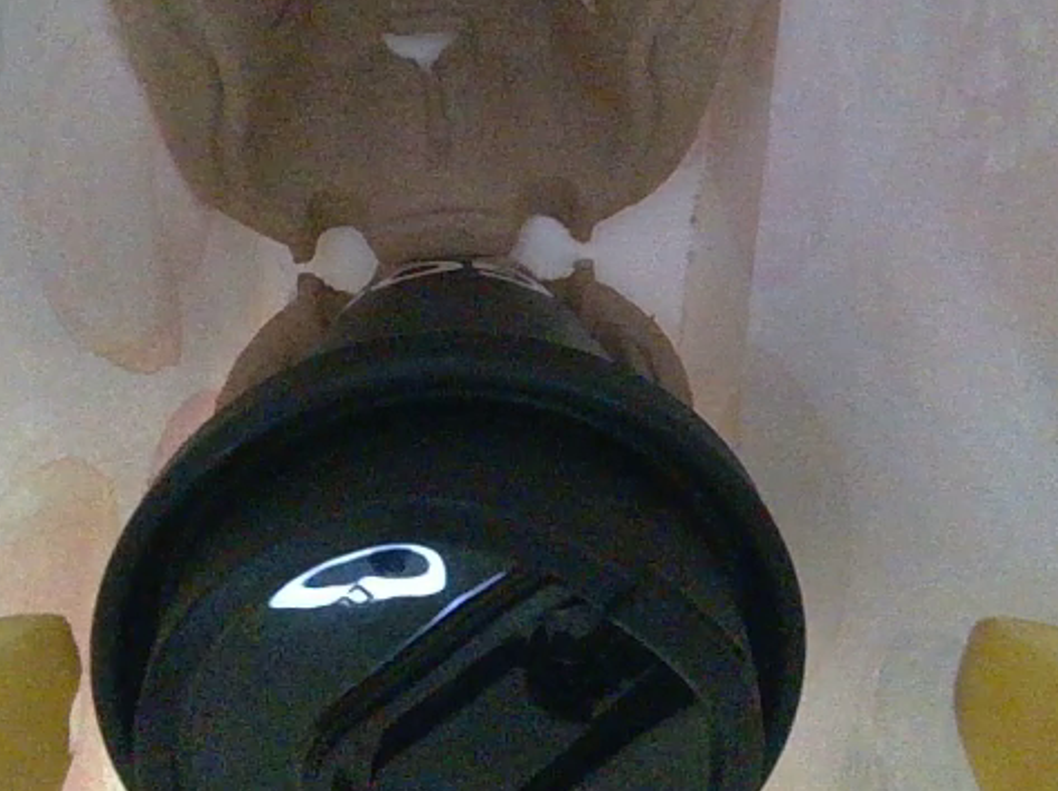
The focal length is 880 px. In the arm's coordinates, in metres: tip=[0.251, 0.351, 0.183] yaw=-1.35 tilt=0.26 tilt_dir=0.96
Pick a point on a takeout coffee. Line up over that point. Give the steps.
Takeout coffee: pixel (448, 608)
Where the gripper would land: (522, 660)
Gap right in the picture ≈ -0.004 m
Gap up in the picture ≈ 0.014 m
Picture right, in the arm's axes = (cos(yaw), sin(yaw)) = (cos(-1.35), sin(-1.35)) = (0.219, -0.976)
Picture up, in the arm's axes = (-sin(yaw), cos(yaw)) = (0.976, 0.219)
Move = gap right · picture right + gap up · picture up = -0.004 · (0.219, -0.976) + 0.014 · (0.976, 0.219) = (0.013, 0.007) m
New position = tip + move = (0.251, 0.351) + (0.013, 0.007) = (0.264, 0.358) m
Distance to move = √(0.013² + 0.007²) = 0.015 m
Lined up to begin with (within 0.02 m)? 0.015 < 0.02, so yes
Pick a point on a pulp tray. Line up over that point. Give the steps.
Pulp tray: pixel (432, 50)
Where the gripper would land: (522, 660)
Gap right in the picture ≈ -0.025 m
Gap up in the picture ≈ 0.065 m
Picture right, in the arm's axes = (cos(yaw), sin(yaw)) = (cos(-1.35), sin(-1.35)) = (0.219, -0.976)
Picture up, in the arm's axes = (-sin(yaw), cos(yaw)) = (0.976, 0.219)
Move = gap right · picture right + gap up · picture up = -0.025 · (0.219, -0.976) + 0.065 · (0.976, 0.219) = (0.058, 0.039) m
New position = tip + move = (0.251, 0.351) + (0.058, 0.039) = (0.309, 0.390) m
Distance to move = √(0.058² + 0.039²) = 0.070 m
Lined up to begin with (within 0.02 m)? 0.070 ≥ 0.02, so no
